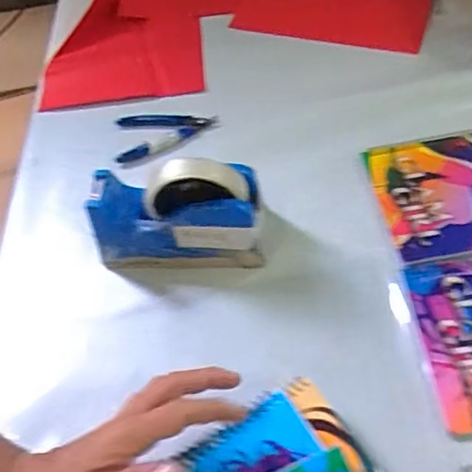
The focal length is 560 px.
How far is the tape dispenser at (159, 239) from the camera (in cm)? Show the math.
Opposite edges: (86, 214), (259, 209)
Physical size ~ 15.9 cm
Size in the image = sqrt((259 - 86)**2 + (214 - 209)**2) = 173 px
Distance = focal length * physical size / size in the image = 560 * 15.9 / 173 = 51.5 cm
